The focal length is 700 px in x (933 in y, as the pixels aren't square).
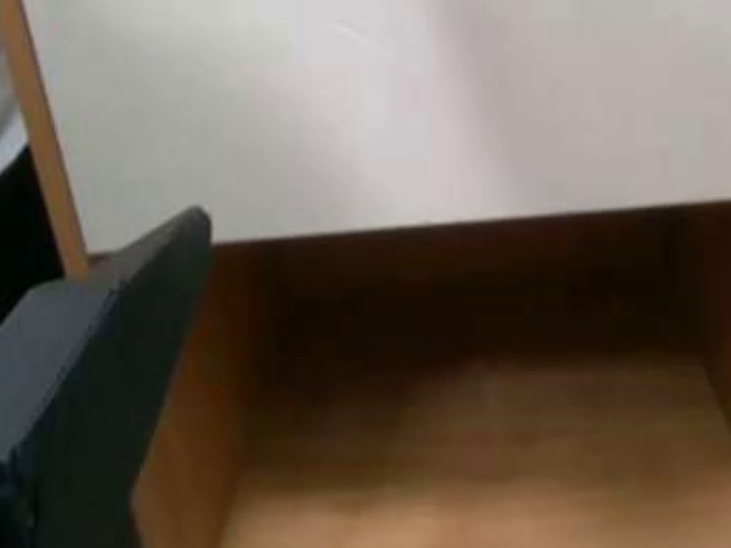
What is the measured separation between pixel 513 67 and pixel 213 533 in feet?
1.096

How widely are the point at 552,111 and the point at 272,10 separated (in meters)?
0.116

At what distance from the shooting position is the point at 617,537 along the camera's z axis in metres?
0.450

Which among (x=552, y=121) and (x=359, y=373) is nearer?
(x=552, y=121)

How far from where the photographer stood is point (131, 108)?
0.294m

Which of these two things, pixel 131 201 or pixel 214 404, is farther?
pixel 214 404

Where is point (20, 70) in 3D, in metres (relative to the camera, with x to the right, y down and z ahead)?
(-0.140, -0.063, 0.294)

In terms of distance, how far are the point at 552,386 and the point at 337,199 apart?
12.20 inches

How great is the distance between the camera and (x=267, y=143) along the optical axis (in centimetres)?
29.4

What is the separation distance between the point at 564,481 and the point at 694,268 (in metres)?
0.176

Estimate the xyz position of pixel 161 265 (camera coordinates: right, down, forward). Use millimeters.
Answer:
(-29, -1, 105)

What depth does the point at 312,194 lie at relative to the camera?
302 millimetres

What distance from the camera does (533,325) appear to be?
1.973 feet

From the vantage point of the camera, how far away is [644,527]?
1.478 ft

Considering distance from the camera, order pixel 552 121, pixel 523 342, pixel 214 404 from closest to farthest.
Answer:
1. pixel 552 121
2. pixel 214 404
3. pixel 523 342

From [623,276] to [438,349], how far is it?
0.180 metres

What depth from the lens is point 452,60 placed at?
0.892ft

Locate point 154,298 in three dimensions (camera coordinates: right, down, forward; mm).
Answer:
(-30, 2, 103)

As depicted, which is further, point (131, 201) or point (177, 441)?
point (177, 441)

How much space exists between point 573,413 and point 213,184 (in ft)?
1.101

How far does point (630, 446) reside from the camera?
497 millimetres

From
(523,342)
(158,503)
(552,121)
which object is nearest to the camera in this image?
(552,121)

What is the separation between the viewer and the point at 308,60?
27.7cm
